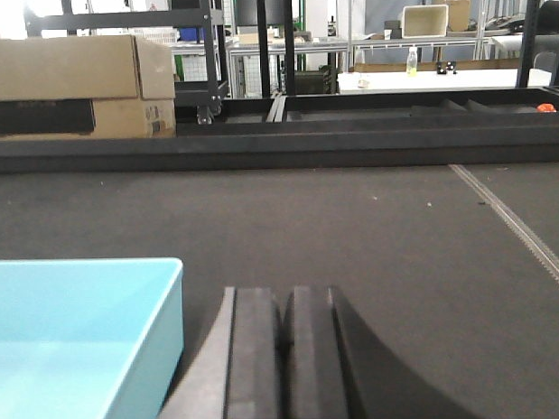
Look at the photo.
Is point (414,380) farther from the camera than the bin @ (82,337)? -> No
In terms of distance from the camera, does point (17,170) exceed point (512,376)? -> Yes
From where this photo was taken, how far away is point (503,181)? -> 85.7 centimetres
